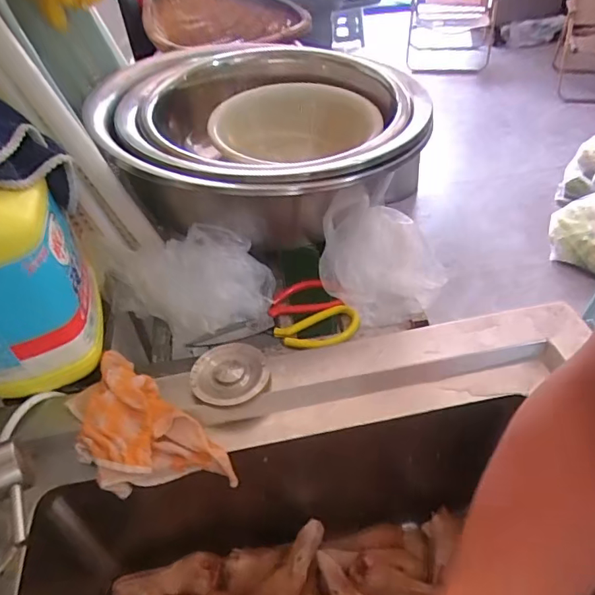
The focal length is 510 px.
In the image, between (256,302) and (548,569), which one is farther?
(256,302)

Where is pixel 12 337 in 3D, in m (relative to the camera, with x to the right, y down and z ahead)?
(-0.266, 0.037, 0.474)

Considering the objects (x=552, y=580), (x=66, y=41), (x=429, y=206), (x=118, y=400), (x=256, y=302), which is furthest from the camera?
(x=429, y=206)

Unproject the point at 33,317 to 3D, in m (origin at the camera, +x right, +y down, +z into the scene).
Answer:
(-0.249, 0.019, 0.479)

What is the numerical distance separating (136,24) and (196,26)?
46.7 centimetres

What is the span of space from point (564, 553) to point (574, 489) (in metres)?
0.04

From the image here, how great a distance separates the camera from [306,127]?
2.869 ft

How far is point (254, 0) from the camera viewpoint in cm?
157.1

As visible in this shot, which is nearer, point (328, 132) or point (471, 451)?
point (471, 451)

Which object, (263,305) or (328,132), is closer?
(263,305)

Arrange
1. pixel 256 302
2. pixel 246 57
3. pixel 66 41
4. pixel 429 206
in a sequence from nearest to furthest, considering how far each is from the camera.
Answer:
pixel 256 302, pixel 66 41, pixel 246 57, pixel 429 206

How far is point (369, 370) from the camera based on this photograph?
1.800ft

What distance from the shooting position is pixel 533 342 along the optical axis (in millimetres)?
571

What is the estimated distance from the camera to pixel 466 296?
6.217 feet

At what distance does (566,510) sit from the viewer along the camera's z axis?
1.017ft

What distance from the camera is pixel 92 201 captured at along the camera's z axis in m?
0.60

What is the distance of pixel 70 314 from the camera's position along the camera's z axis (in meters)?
0.51

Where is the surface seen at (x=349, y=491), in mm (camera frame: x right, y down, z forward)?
(70, 261, 681)

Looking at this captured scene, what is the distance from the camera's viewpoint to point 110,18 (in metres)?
1.12

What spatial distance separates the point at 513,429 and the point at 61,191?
0.46m

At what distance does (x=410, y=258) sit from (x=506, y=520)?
0.40 meters

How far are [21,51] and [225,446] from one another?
426mm

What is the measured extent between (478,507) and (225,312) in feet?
1.23
